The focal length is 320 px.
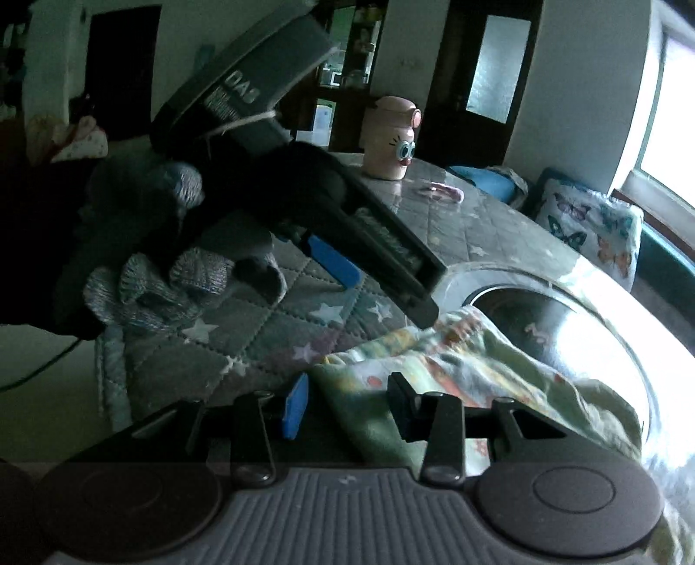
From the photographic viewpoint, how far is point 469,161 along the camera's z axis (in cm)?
227.8

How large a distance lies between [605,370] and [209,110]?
1.214ft

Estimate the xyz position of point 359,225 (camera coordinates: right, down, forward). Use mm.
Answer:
(5, -30, 127)

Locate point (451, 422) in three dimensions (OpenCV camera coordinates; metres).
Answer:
(0.026, 0.030, 0.073)

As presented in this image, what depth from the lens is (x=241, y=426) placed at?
71mm

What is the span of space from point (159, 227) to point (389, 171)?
0.499m

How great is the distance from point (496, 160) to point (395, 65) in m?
1.347

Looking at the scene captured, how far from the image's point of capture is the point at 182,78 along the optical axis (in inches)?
126.75

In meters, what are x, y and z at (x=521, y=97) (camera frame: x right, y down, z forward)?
(1.162, -1.364, 1.616)

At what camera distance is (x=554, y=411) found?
17.9cm

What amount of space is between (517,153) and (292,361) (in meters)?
2.219

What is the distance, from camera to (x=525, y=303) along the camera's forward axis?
1.040ft

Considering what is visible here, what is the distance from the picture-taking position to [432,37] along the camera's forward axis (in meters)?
1.961

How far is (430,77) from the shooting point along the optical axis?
2.158 meters

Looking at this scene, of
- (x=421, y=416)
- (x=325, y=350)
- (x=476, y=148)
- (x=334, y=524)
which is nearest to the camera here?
(x=334, y=524)

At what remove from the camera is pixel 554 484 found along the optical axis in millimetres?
47

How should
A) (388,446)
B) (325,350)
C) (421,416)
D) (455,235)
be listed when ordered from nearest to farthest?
(421,416) < (388,446) < (325,350) < (455,235)

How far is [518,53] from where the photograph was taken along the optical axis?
1713 millimetres

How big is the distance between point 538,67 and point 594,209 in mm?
1079

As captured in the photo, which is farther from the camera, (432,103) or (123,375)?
(432,103)

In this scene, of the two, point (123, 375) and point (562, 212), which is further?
point (562, 212)

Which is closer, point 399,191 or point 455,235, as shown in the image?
point 455,235

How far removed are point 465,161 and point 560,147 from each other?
89.7 cm
